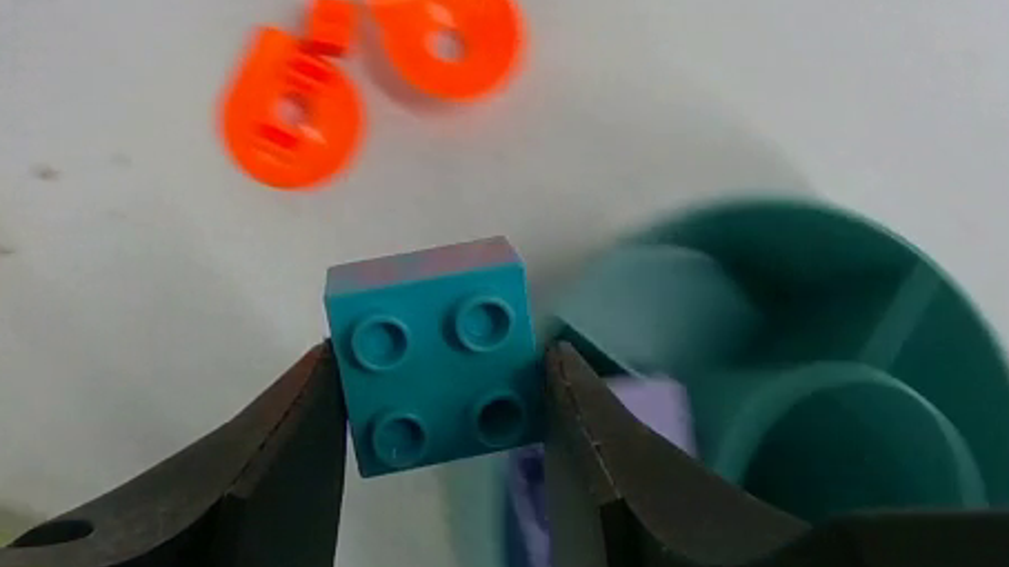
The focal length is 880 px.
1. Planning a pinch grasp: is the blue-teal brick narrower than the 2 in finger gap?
Yes.
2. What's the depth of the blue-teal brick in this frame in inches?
5.3
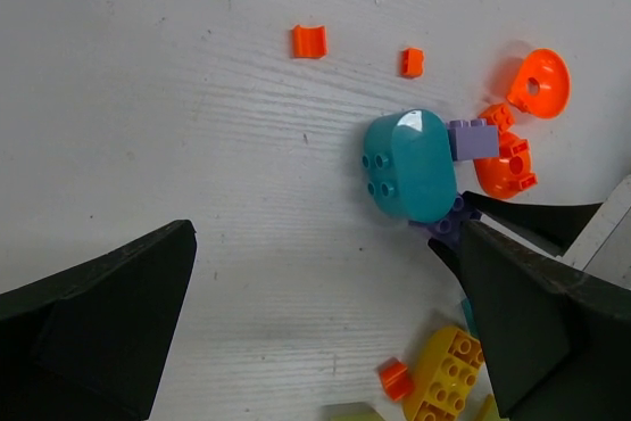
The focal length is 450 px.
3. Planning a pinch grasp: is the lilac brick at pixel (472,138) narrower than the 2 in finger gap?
Yes.
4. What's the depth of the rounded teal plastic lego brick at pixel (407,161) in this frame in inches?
9.4
